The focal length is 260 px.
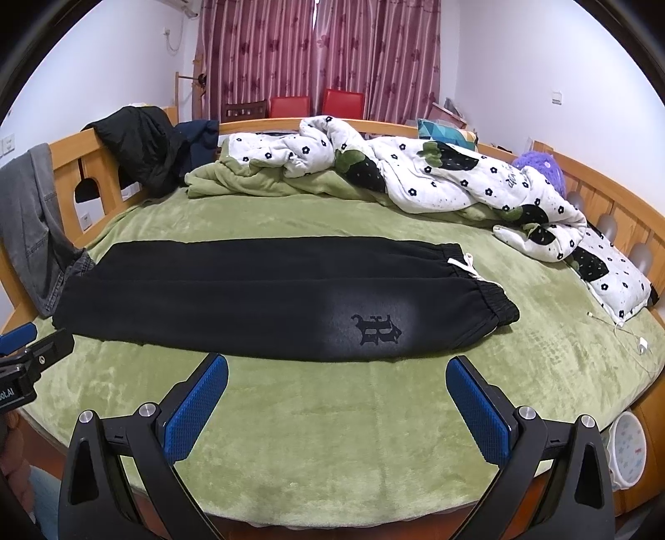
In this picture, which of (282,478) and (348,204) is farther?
(348,204)

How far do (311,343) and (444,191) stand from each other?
65.0 centimetres

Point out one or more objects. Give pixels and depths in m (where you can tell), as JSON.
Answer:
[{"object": "white charging cable", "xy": [643, 343]}, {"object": "white drawstring", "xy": [468, 266], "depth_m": 0.490}, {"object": "rumpled white flowered quilt", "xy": [437, 175], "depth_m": 0.742}, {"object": "dark emblem", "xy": [376, 330], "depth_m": 0.365}]

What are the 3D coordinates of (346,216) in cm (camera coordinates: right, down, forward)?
(2.3, -18.8, 71.3)

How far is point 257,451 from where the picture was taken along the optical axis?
23.1 cm

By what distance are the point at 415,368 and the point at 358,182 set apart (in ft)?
2.11

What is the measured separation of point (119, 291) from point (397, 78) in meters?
2.68

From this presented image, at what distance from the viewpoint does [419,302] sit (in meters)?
0.41

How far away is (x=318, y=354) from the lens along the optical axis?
337mm

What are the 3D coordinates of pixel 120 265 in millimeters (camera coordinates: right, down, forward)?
(-538, -42, 461)

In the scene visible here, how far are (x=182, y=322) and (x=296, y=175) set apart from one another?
63.1cm

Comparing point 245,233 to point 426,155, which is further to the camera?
point 426,155

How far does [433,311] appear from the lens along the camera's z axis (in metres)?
0.39

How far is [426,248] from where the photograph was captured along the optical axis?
56.3 cm

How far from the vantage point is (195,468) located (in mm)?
197

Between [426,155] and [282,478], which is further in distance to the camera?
[426,155]

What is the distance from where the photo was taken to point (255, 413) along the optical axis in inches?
10.58

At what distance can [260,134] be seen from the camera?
0.98m
